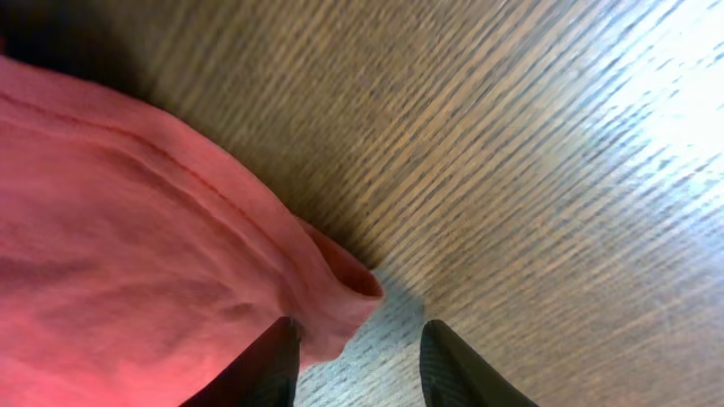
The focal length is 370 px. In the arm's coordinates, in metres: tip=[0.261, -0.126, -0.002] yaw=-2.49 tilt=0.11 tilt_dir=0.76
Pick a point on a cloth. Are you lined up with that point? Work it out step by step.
Cloth: pixel (162, 258)
Spot straight below the gripper: (357, 336)
Error right in the picture ≈ -0.052 m
Error up in the picture ≈ 0.017 m
Picture right, in the arm's axes = (cos(yaw), sin(yaw)) = (cos(-2.49), sin(-2.49)) = (-0.795, -0.606)
Picture up, in the arm's axes = (-sin(yaw), cos(yaw)) = (0.606, -0.795)
Move = error right × picture right + error up × picture up = -0.052 × (-0.795, -0.606) + 0.017 × (0.606, -0.795) = (0.052, 0.018) m
New position = tip + move = (0.261, -0.126) + (0.052, 0.018) = (0.313, -0.108) m
Length of the move = √(0.052² + 0.018²) = 0.055 m
Lined up (within 0.02 m)? 0.055 ≥ 0.02, so no
